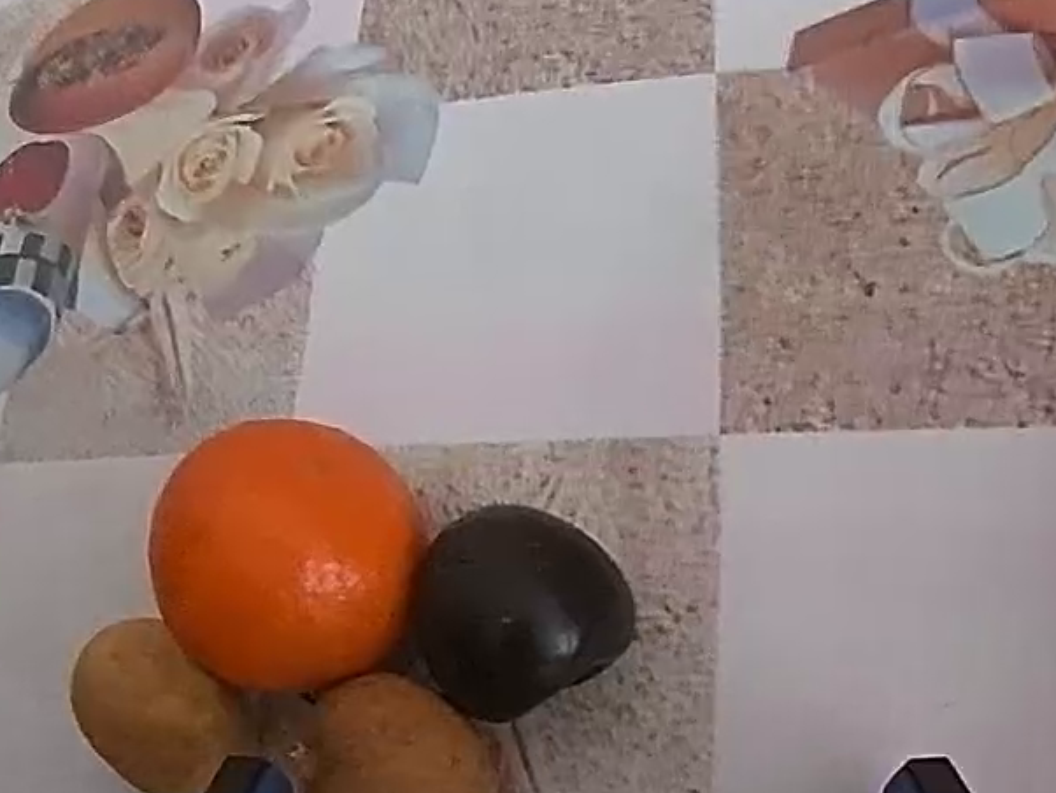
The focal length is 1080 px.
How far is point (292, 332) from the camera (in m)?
0.168
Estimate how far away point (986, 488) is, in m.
0.134
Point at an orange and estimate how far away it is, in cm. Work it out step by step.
Pixel: (286, 539)
Opposite edges: (286, 420), (286, 690)
Apparent span = 690 - 420 = 270 px
Actual span ≈ 3.3 cm
Depth = focal length * actual span / apparent span = 1080 * 3.3 / 270 = 13.2 cm
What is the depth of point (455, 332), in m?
0.160
